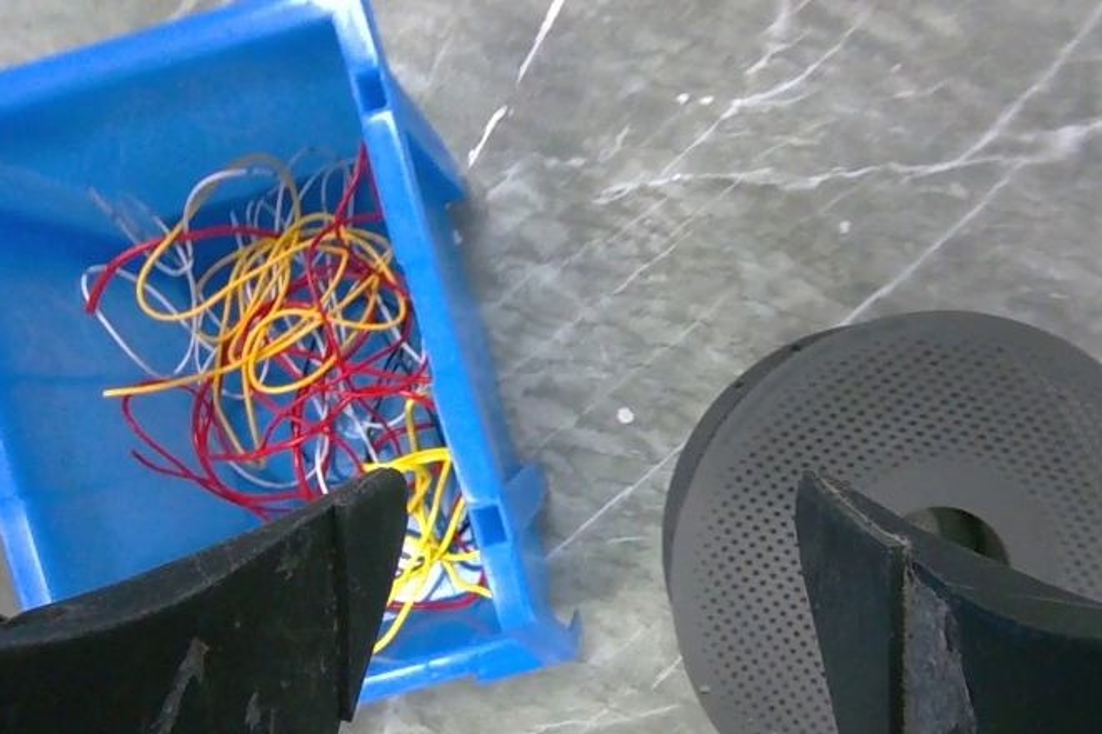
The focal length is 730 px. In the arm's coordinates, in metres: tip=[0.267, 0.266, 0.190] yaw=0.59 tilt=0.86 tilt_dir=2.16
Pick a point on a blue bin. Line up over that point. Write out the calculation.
Blue bin: at (252, 79)
Spot straight below the gripper: (616, 435)
Offset right in the image ~ -0.116 m
Offset up in the image ~ 0.121 m
Image right, in the arm's axes = (cos(yaw), sin(yaw)) = (cos(0.59), sin(0.59)) = (0.831, 0.556)
Image up, in the arm's axes = (-sin(yaw), cos(yaw)) = (-0.556, 0.831)
Move = offset right * image right + offset up * image up = -0.116 * (0.831, 0.556) + 0.121 * (-0.556, 0.831) = (-0.164, 0.036) m
Goal = tip + move = (0.267, 0.266) + (-0.164, 0.036) = (0.103, 0.302) m
Distance to move = sqrt((-0.164)**2 + 0.036**2) = 0.168 m
Lined up already (within 0.02 m)? 0.168 >= 0.02, so no
